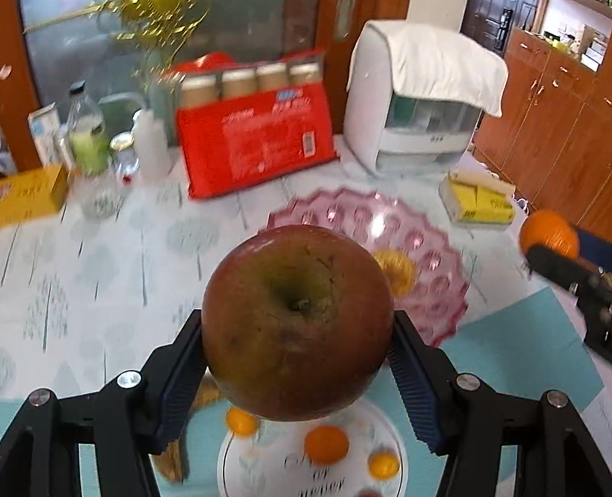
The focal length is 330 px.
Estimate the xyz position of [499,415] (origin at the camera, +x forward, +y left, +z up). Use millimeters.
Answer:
(62, -48, -41)

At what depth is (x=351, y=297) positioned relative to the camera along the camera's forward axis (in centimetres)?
8.9

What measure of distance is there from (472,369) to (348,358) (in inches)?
15.26

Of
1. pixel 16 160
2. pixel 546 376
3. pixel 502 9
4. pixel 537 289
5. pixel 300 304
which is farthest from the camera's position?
pixel 502 9

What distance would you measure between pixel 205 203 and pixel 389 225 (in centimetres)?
30.2

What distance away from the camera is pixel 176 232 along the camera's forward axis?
482 millimetres

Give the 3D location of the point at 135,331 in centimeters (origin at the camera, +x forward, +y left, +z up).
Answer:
(36.7, 21.5, -10.8)

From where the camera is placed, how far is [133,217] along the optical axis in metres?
0.491

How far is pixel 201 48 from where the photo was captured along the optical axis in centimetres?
52.3

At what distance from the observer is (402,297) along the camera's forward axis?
43.6 cm

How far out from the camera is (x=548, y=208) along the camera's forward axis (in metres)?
1.650

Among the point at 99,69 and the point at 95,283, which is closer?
the point at 95,283

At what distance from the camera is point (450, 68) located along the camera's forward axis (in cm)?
45.6

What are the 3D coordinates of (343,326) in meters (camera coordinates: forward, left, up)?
(0.085, -0.010, -0.021)

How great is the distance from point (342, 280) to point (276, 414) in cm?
4.4

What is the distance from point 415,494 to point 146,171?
0.648m

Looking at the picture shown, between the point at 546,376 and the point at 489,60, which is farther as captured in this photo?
the point at 489,60

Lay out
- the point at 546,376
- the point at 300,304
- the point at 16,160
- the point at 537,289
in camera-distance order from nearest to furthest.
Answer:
the point at 300,304, the point at 546,376, the point at 537,289, the point at 16,160

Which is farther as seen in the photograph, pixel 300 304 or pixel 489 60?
pixel 489 60

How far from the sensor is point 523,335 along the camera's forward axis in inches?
16.40

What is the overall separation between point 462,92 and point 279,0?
1.268ft

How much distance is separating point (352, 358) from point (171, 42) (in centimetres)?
64.0

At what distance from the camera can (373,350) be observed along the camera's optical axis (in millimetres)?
91
